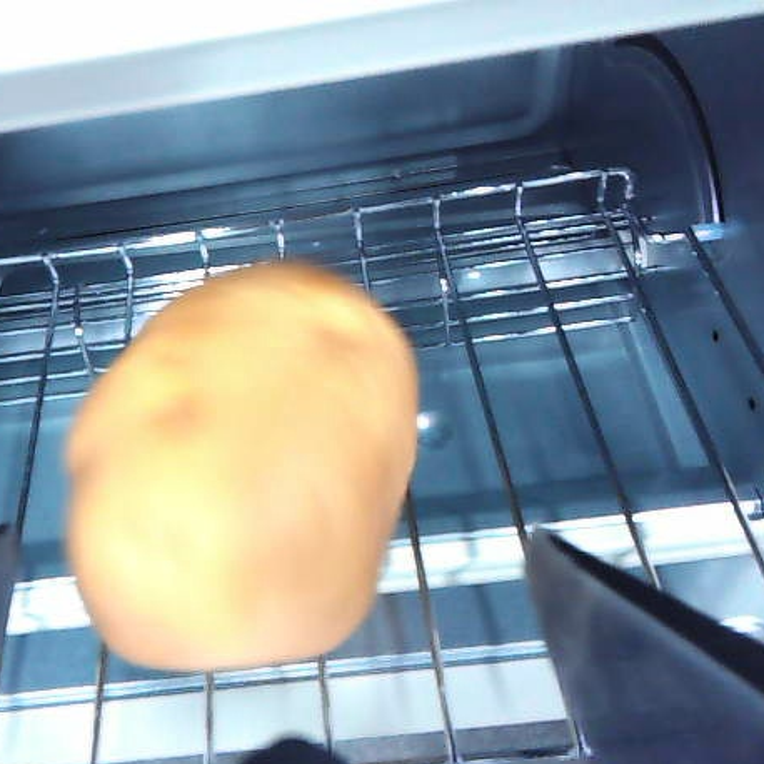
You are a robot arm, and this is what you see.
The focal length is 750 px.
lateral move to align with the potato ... left 0.7cm
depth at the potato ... 12.2cm
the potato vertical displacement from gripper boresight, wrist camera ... up 2.0cm
